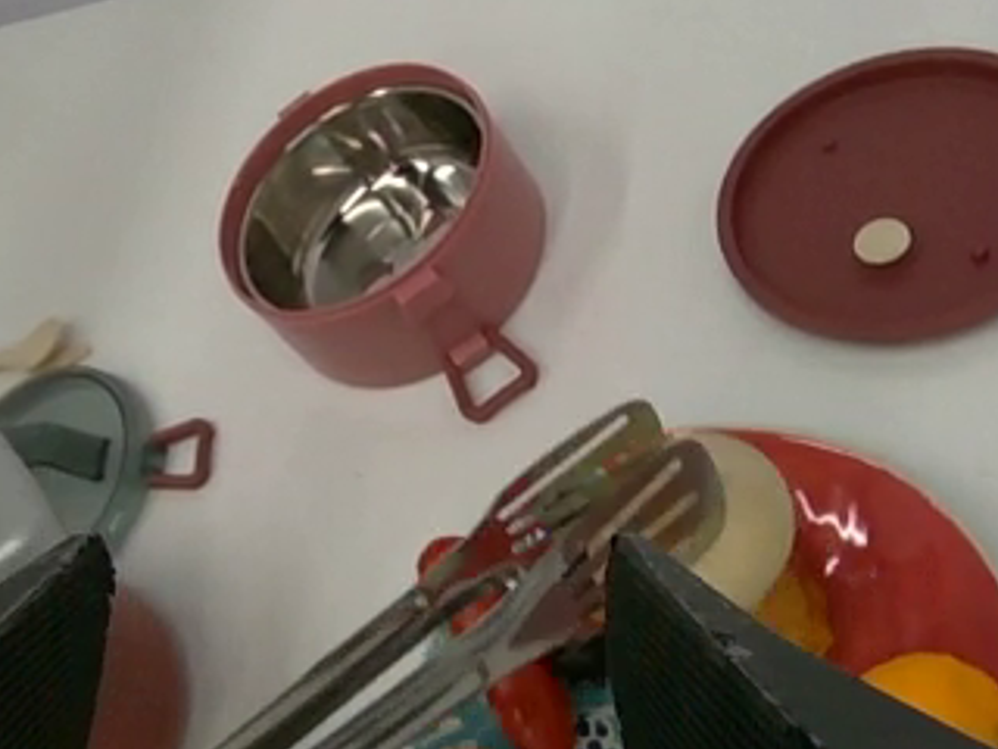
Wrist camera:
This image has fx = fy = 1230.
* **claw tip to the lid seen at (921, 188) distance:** 16.6 in
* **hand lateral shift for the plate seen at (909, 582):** right 7.1 in
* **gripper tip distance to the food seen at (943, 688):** 11.0 in
